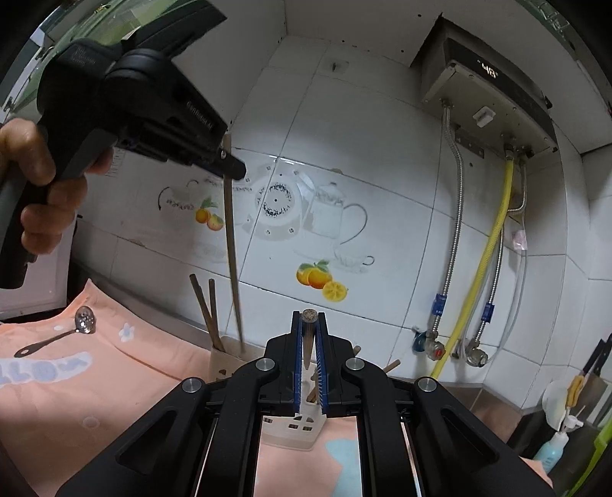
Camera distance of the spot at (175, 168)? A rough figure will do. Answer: 42 cm
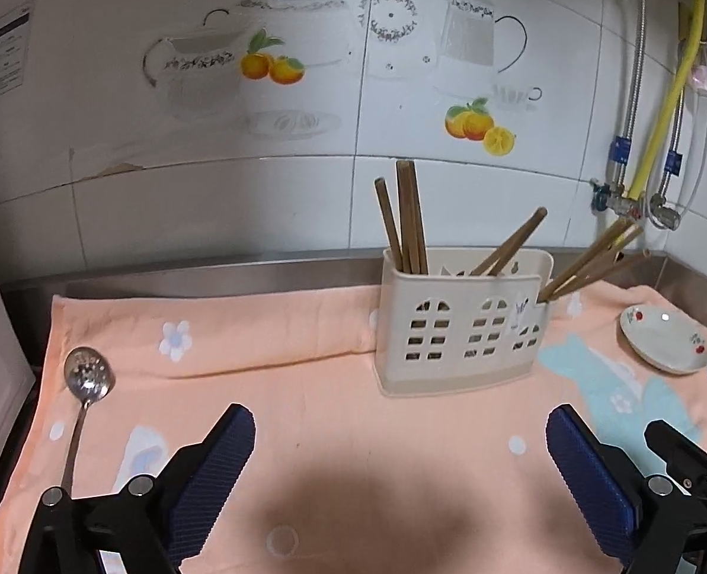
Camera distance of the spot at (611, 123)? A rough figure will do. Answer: 41 cm
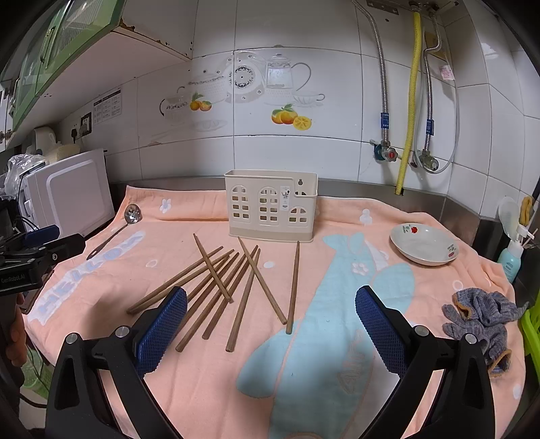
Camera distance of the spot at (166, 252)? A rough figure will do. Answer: 41 cm
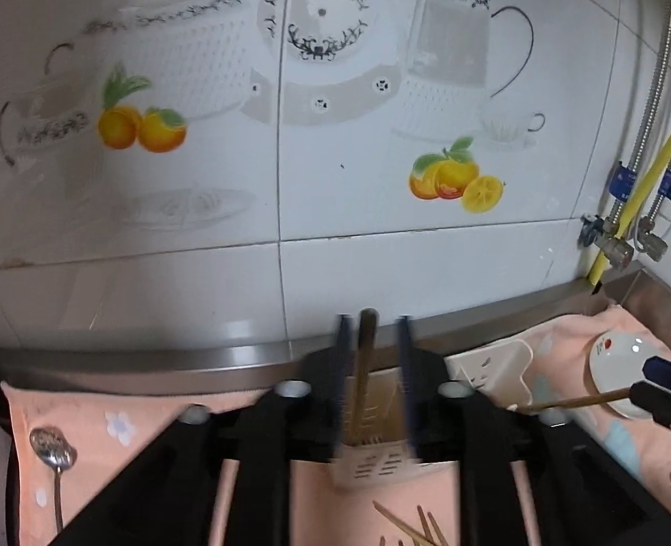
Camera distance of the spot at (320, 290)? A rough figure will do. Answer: 29 cm
